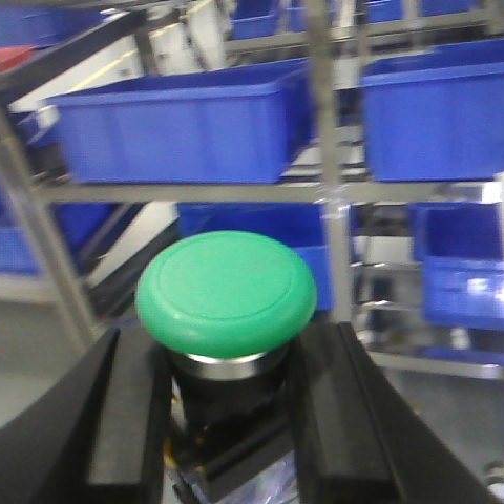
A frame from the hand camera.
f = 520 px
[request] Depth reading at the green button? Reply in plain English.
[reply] The depth at the green button is 10.2 centimeters.
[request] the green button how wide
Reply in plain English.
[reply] The estimated width of the green button is 3.5 centimeters.
